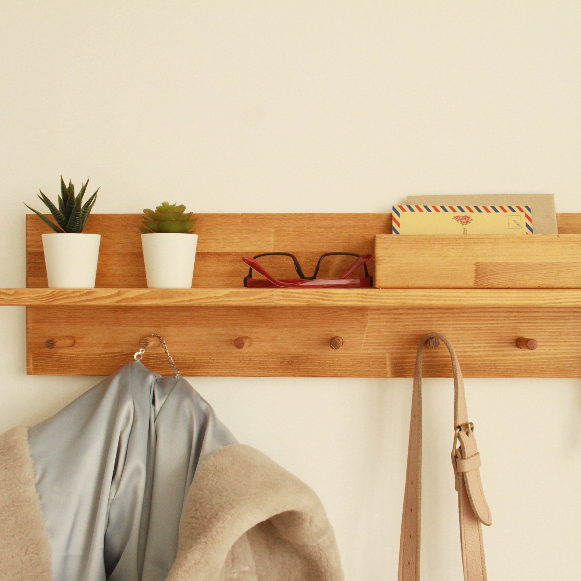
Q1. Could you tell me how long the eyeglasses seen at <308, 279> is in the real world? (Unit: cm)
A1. 13.2

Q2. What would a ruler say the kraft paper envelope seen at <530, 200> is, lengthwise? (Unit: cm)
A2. 17.1

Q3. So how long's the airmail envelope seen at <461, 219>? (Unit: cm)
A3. 15.6

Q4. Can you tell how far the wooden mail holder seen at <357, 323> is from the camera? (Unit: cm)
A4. 65.3

